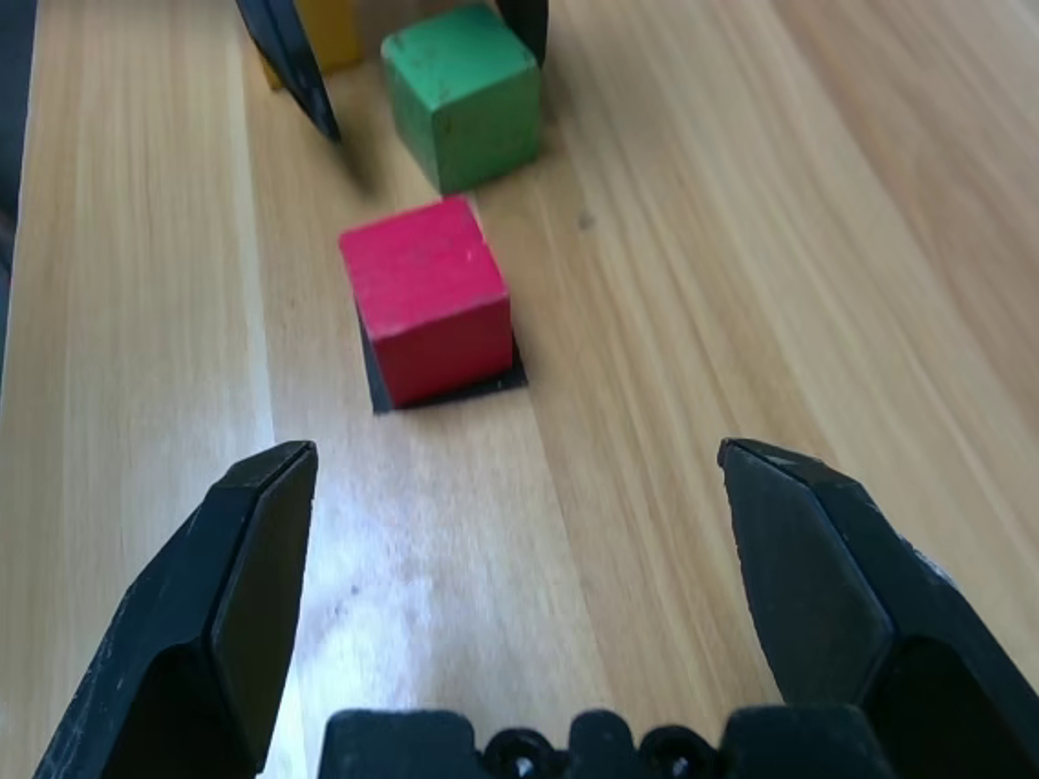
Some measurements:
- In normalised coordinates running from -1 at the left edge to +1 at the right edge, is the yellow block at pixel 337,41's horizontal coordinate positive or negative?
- Negative.
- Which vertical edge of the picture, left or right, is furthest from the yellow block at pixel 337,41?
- Right.
